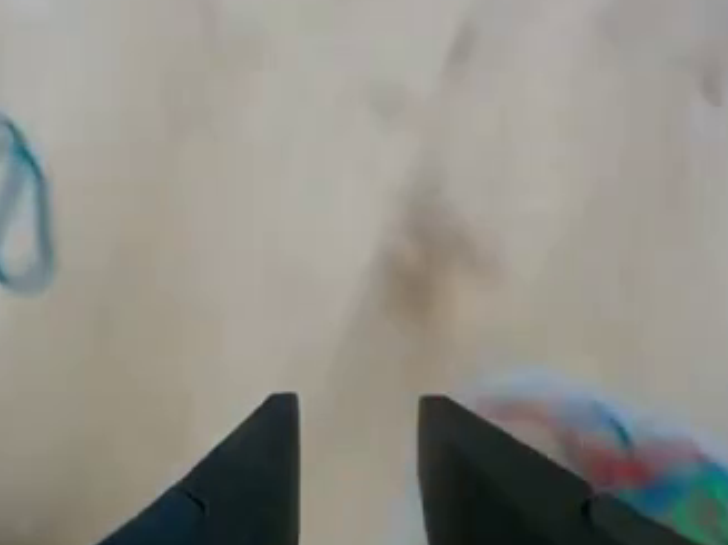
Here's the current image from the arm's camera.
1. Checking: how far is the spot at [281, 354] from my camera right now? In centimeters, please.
27.8 cm.
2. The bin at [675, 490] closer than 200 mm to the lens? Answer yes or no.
No.
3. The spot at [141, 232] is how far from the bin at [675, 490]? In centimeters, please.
22.1 cm.
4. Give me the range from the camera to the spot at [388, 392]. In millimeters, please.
276 mm.
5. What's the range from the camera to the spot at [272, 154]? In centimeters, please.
28.2 cm.
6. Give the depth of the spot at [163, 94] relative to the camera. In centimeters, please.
28.5 cm.
